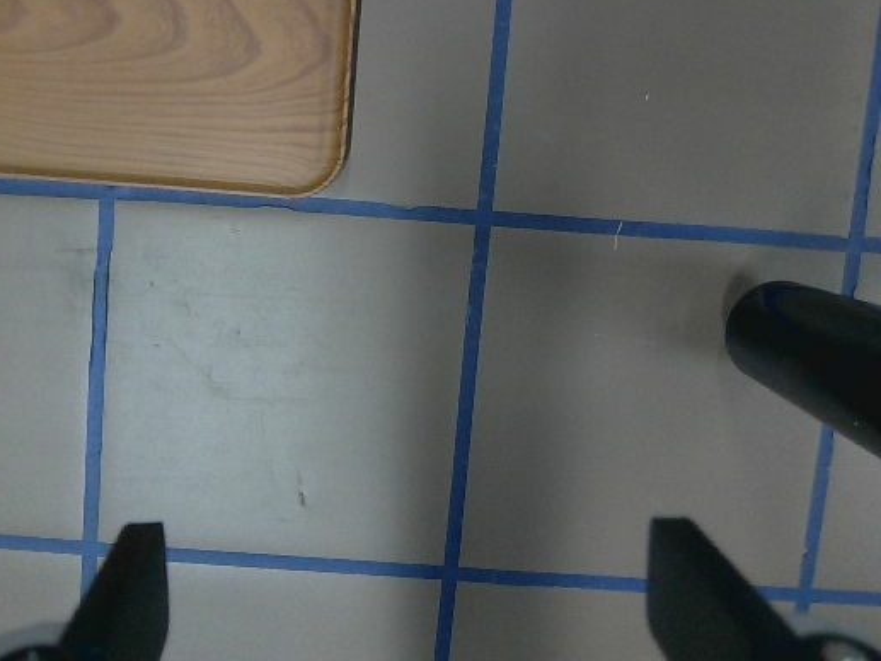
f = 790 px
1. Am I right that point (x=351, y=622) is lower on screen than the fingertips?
Yes
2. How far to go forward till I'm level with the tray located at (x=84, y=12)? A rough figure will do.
About 35 centimeters
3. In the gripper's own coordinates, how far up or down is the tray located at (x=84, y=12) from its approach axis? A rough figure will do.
Up: 17 centimeters
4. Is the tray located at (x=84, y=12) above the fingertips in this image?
Yes
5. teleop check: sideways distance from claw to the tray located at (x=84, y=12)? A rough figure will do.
Left: 17 centimeters
